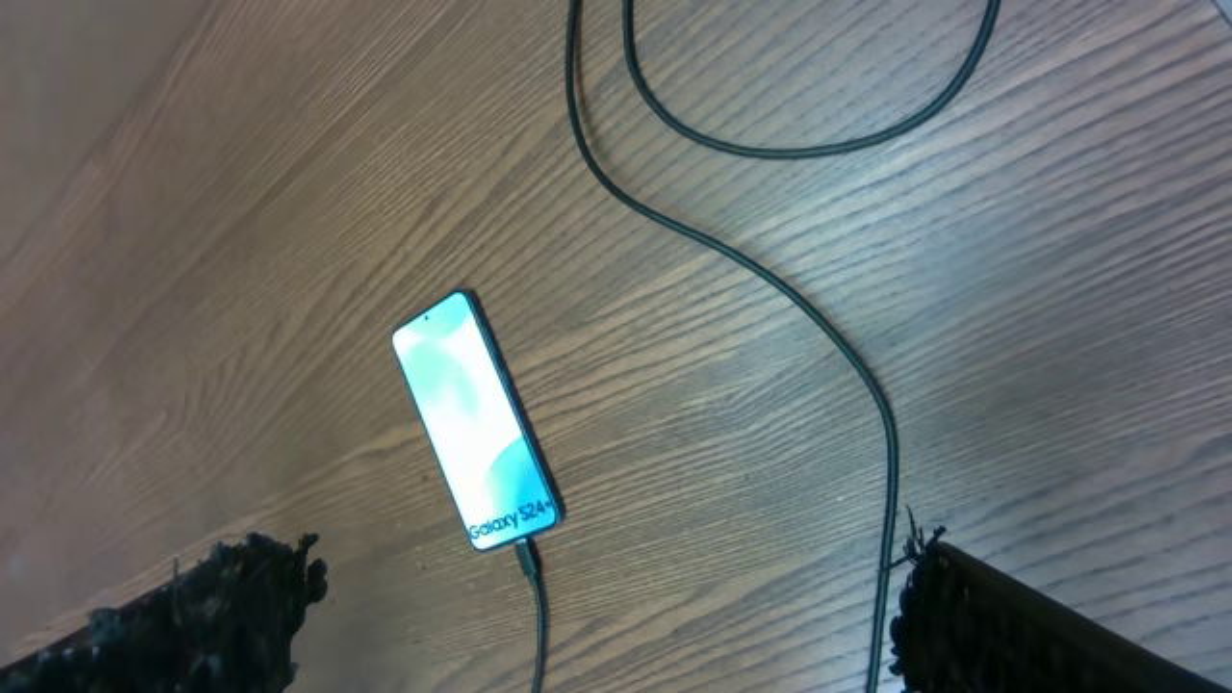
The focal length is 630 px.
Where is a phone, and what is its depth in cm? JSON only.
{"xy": [459, 384], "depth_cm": 40.2}
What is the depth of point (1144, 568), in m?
0.259
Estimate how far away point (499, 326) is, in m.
0.394
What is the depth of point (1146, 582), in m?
0.259
